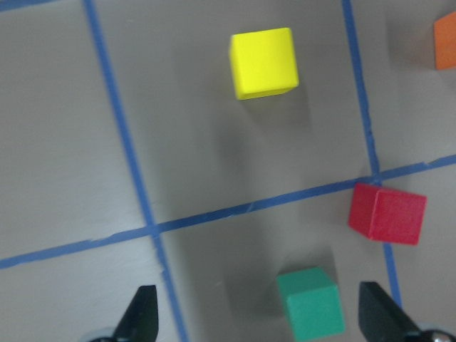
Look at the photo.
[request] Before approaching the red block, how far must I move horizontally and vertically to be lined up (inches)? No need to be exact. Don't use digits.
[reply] right: five inches, then up: zero inches
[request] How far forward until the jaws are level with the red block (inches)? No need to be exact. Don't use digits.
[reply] six inches
